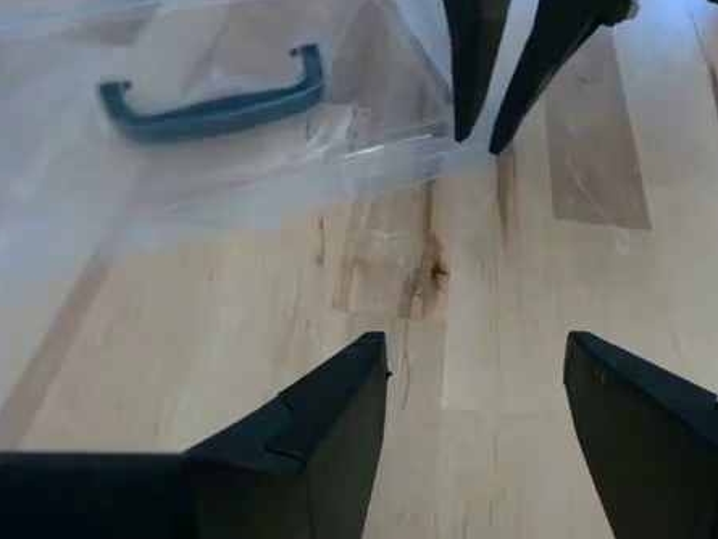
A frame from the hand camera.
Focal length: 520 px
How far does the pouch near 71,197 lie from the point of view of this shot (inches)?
Approximately 9.3 in.
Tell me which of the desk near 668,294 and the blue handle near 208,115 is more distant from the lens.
the blue handle
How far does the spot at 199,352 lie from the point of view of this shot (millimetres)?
194 mm.
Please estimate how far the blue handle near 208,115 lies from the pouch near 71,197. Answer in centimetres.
About 7.1 cm apart.
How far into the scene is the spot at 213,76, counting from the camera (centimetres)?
It's 28.0 cm away.
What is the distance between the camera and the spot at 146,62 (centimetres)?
About 28.7 cm from the camera.
